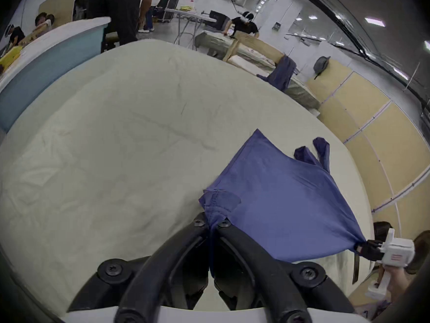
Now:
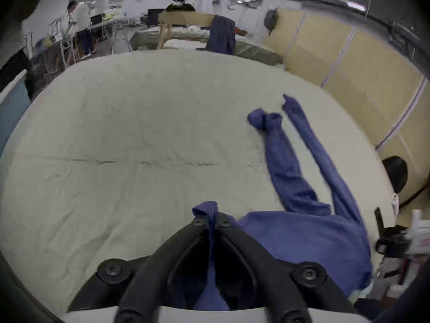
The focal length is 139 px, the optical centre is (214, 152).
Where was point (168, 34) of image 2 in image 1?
[235, 50]
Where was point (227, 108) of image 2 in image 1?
[282, 142]
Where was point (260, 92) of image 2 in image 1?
[301, 136]
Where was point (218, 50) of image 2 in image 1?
[273, 84]
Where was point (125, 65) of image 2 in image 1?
[208, 69]
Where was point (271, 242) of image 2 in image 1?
[297, 226]
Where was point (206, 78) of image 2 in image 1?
[270, 111]
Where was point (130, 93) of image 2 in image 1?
[221, 100]
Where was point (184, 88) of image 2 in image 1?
[257, 115]
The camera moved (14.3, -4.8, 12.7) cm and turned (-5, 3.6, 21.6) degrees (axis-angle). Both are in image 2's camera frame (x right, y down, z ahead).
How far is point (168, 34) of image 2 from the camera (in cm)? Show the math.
Same point in image 1: (235, 50)
Lens distortion: too large to triangulate
Depth ≈ 88.9 cm
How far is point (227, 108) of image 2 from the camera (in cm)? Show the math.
Same point in image 1: (282, 142)
Lens distortion: too large to triangulate
Depth ≈ 32.9 cm
